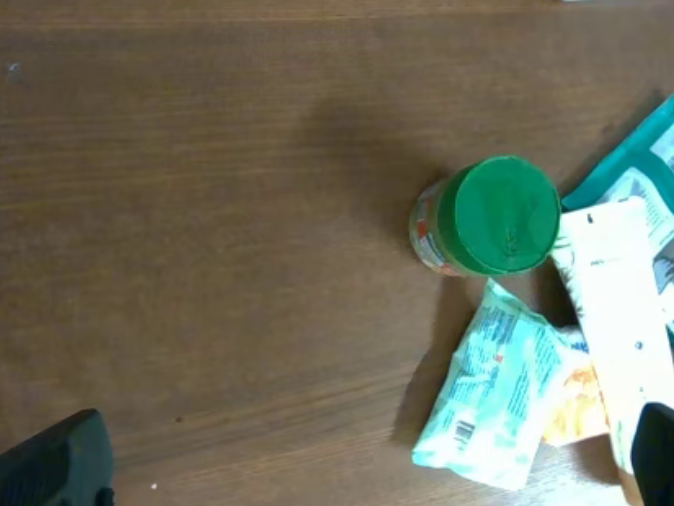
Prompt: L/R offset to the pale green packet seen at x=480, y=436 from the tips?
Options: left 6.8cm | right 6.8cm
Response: right 6.8cm

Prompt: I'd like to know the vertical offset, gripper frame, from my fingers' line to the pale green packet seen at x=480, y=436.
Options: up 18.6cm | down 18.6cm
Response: down 18.6cm

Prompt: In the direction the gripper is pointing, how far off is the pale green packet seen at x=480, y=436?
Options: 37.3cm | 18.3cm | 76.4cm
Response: 18.3cm

